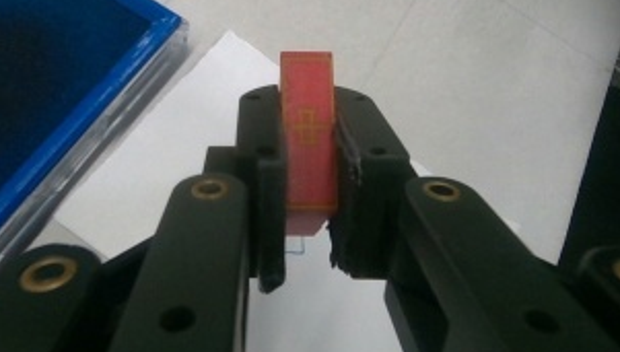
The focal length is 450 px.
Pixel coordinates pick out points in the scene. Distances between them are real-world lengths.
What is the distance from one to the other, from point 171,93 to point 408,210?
0.405 feet

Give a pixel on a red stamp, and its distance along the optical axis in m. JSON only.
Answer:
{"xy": [307, 130], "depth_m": 0.103}

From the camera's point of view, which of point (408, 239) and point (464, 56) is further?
point (464, 56)

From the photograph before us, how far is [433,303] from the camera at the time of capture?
7.9 centimetres

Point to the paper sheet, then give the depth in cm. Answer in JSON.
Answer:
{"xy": [174, 141], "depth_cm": 16.7}

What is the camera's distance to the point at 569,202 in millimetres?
211

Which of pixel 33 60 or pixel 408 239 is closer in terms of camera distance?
pixel 408 239

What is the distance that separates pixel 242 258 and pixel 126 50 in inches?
4.92

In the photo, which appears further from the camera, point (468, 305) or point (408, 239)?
point (408, 239)

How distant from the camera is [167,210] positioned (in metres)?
0.072

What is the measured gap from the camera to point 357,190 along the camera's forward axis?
0.086 meters

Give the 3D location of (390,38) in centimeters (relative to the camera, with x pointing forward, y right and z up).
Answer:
(21.4, 3.7, 6.5)

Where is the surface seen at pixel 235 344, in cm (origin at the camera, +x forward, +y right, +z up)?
(5.3, -0.9, -2.0)

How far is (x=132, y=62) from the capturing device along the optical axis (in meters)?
0.157

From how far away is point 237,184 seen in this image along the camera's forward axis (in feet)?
0.264

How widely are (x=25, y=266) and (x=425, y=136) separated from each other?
6.66 inches

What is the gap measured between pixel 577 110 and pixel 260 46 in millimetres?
160

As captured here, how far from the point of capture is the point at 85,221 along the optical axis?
5.89 inches

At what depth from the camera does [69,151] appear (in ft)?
0.470
